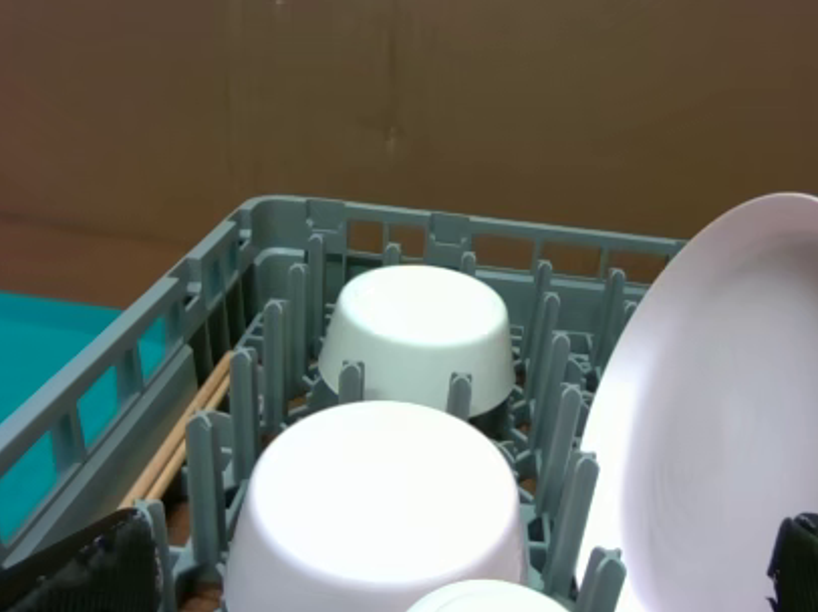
Is the bowl located at (x=379, y=514) positioned to the left or right of the gripper in this frame?
A) left B) right
Answer: A
How deep is the bowl located at (x=379, y=514) relative to the fingertips, in the gripper's pointing direction?
A) 35.4 cm B) 19.0 cm C) 10.2 cm
Answer: C
